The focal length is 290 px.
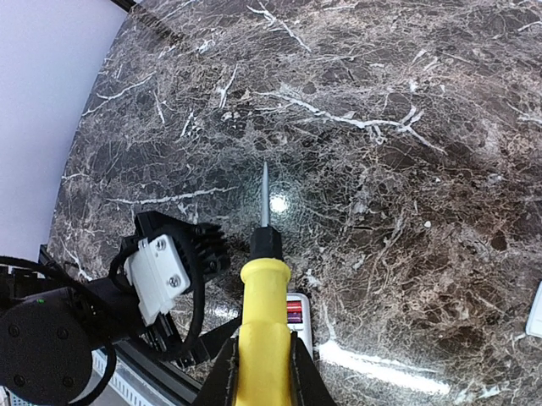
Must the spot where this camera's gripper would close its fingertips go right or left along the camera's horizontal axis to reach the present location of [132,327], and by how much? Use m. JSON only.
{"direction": "left", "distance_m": 0.101}

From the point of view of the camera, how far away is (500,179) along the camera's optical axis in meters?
0.195

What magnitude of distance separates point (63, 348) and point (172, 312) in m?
0.240

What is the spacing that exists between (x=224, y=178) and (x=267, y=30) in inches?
8.67

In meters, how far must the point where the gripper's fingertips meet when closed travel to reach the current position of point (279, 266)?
0.031

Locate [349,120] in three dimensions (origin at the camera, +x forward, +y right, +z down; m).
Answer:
(0.277, 0.087, -0.084)

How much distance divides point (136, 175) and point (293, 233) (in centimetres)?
27.9

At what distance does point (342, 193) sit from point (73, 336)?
242 mm

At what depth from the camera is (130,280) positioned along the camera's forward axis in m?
0.206

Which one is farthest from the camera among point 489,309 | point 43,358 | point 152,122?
point 152,122

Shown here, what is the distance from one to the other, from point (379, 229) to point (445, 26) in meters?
0.242

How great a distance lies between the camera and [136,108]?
0.468m

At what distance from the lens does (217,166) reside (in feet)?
1.137

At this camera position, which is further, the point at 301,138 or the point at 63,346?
the point at 301,138

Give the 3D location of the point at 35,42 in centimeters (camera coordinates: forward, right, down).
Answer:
(48.5, -56.4, -39.8)

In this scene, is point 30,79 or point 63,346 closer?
point 63,346

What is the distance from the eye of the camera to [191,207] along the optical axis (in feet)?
1.161

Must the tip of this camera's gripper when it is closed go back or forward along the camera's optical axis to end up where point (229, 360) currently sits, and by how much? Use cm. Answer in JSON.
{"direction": "back", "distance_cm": 2.3}

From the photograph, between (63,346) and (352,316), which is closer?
(63,346)

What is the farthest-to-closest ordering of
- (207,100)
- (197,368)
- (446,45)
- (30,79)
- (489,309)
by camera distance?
(30,79) → (207,100) → (197,368) → (446,45) → (489,309)

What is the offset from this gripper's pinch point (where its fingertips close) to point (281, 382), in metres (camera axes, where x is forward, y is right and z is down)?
(-0.022, 0.005, -0.001)

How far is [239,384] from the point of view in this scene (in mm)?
72

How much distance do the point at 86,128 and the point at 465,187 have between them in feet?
2.300

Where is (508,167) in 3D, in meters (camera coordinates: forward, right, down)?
(0.192, 0.218, -0.032)

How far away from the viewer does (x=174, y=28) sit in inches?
18.74

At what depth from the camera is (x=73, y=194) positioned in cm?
54.0

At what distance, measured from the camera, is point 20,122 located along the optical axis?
510 mm
